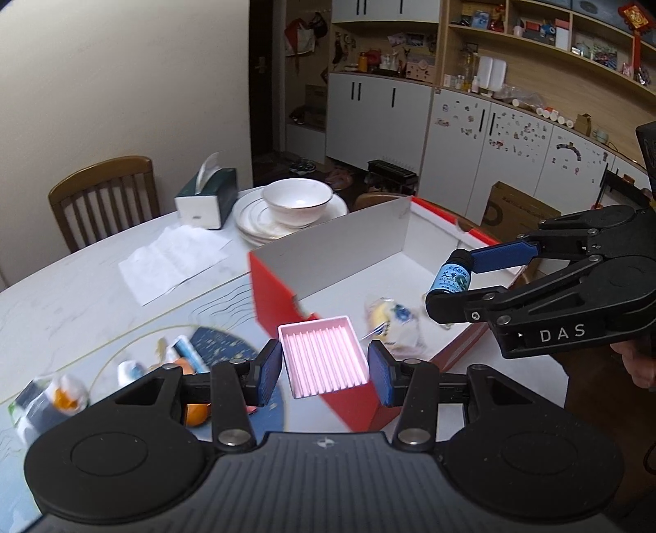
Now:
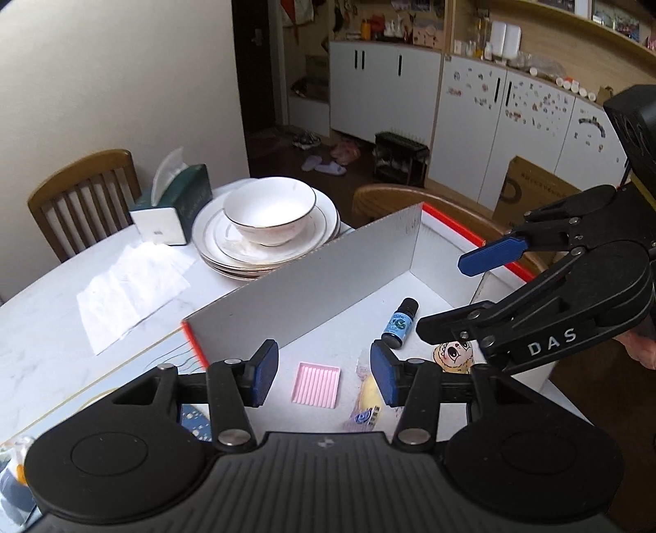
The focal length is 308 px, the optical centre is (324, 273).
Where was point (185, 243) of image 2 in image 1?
[220, 227]
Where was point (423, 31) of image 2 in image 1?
[416, 65]
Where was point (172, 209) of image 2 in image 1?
[214, 197]
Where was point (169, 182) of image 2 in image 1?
[208, 178]
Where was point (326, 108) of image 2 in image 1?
[323, 136]
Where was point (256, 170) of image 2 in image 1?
hidden
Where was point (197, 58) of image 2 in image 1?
[215, 80]
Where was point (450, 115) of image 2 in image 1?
[438, 144]
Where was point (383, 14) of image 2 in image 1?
[379, 49]
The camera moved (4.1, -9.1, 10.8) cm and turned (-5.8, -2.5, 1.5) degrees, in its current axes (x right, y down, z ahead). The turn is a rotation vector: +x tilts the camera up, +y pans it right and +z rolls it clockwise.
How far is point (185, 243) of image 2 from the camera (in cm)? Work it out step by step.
In image 1: (220, 227)
Lens distortion: too large to triangulate
Depth by eye ≈ 44.7 cm
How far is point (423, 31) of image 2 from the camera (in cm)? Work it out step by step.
In image 1: (416, 65)
Lens distortion: too large to triangulate
Depth by eye ≈ 149.4 cm
